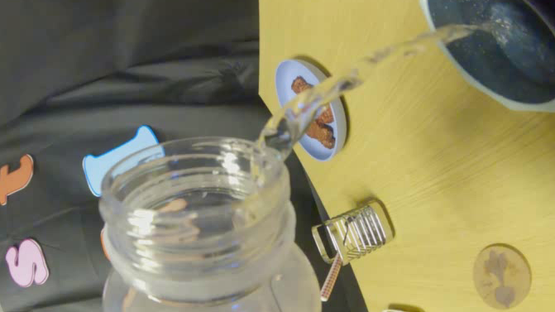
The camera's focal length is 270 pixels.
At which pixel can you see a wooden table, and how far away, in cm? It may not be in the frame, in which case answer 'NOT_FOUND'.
(434,169), 26 centimeters

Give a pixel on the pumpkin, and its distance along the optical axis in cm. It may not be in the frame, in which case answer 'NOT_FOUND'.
NOT_FOUND

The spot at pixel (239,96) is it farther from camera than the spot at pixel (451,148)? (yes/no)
Yes

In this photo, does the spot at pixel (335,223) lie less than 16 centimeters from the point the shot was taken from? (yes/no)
No

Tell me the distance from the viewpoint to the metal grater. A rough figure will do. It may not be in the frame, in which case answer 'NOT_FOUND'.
About 36 centimeters

